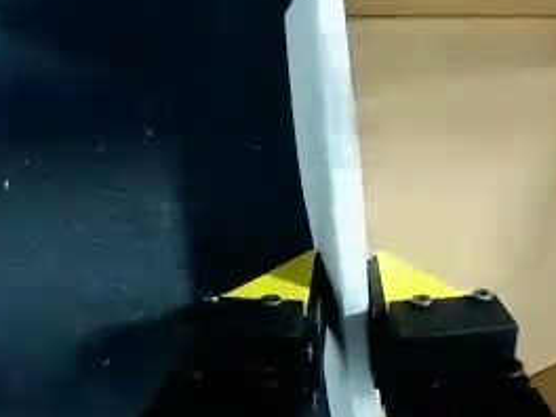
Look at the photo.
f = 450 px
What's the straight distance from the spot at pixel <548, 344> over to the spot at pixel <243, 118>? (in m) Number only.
0.138
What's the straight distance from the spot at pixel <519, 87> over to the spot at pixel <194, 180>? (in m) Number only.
0.100
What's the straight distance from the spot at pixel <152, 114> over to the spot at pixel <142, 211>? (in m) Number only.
0.025
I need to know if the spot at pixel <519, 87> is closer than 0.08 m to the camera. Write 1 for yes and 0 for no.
0
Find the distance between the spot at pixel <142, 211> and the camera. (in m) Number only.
0.112
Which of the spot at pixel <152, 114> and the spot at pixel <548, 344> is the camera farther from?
spot at pixel <548, 344>
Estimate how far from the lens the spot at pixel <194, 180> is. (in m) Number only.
0.112
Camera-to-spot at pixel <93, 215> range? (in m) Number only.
0.111
